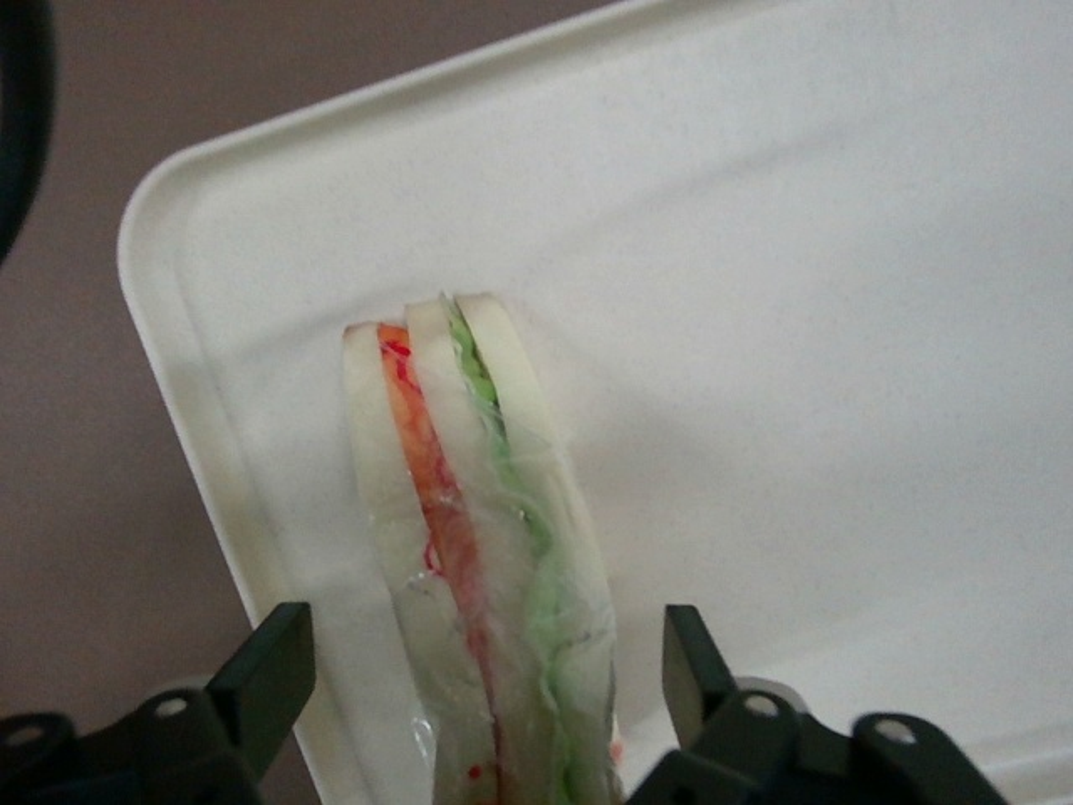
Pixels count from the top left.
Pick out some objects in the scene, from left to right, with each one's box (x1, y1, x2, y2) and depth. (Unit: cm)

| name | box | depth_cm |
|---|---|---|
| white tray | [119, 0, 1073, 805] | 19.2 |
| wrapped sandwich | [344, 295, 617, 805] | 14.8 |

